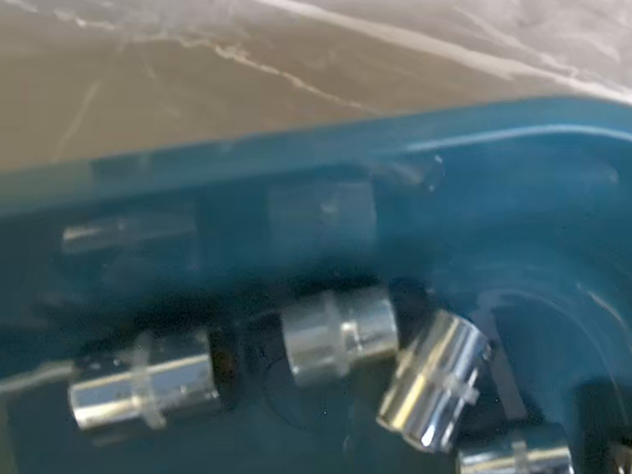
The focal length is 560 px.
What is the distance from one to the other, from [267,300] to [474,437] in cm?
5.4

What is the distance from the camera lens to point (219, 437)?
0.136 meters

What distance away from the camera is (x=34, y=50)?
15.8 centimetres

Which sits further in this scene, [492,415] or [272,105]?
[272,105]

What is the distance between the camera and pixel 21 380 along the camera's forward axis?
0.472 ft

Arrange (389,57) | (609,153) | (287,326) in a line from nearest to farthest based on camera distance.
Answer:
(609,153), (287,326), (389,57)

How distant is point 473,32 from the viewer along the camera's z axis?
0.473ft

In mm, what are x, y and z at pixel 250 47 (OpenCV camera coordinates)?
(-14, -44, 151)

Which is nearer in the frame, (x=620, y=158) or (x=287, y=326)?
(x=620, y=158)

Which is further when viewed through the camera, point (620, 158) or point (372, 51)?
point (372, 51)

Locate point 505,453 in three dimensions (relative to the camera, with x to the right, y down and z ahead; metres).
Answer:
(0.040, 0.044, 0.115)

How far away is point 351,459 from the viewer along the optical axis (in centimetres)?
13.1

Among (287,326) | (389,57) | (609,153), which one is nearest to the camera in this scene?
(609,153)

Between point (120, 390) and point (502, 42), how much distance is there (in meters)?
0.114

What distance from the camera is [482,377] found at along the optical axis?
12.9 centimetres

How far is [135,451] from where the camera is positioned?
13.8cm

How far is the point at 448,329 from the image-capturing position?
0.118m

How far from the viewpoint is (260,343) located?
138 millimetres

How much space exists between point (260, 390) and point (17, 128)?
78 mm

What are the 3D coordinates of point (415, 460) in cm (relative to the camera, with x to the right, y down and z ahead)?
(2.3, 4.8, 12.8)

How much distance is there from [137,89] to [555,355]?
0.116 m

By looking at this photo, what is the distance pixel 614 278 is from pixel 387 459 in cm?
6.6

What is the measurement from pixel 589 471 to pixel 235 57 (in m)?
0.128
